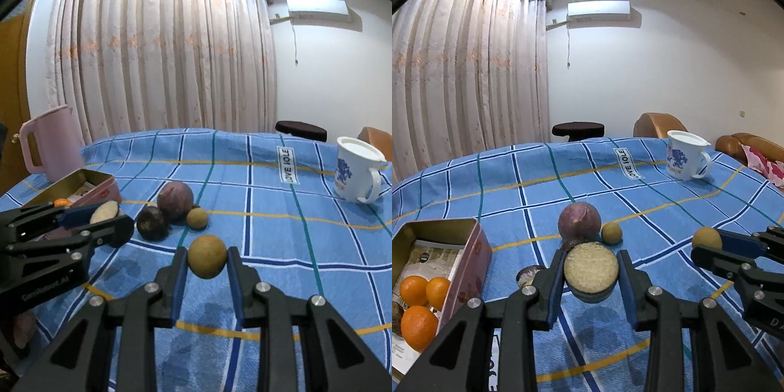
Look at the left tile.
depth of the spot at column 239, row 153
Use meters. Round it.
0.37 meters
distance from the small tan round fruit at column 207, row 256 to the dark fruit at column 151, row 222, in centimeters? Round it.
12 centimeters
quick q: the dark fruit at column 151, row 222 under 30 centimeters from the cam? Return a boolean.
True
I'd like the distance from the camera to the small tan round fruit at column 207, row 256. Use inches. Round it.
4 inches
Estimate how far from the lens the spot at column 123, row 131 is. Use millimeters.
1106 millimeters
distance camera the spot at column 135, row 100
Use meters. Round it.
1.11 meters
